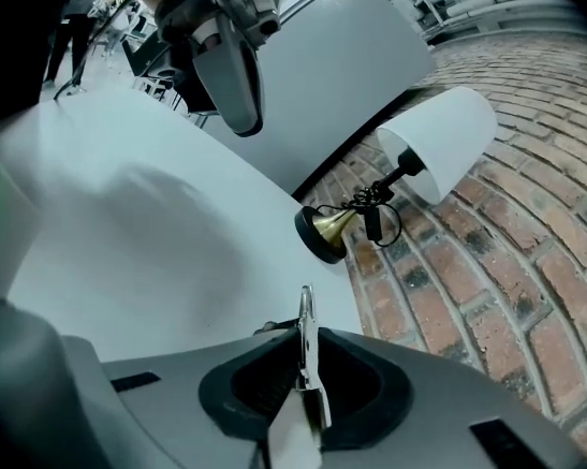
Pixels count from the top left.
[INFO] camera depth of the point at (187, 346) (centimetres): 8.5
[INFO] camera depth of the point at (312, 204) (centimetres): 68.4
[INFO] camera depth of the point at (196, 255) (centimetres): 13.5
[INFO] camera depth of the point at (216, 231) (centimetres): 16.7
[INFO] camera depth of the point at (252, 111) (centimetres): 11.6
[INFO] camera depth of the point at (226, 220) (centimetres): 18.8
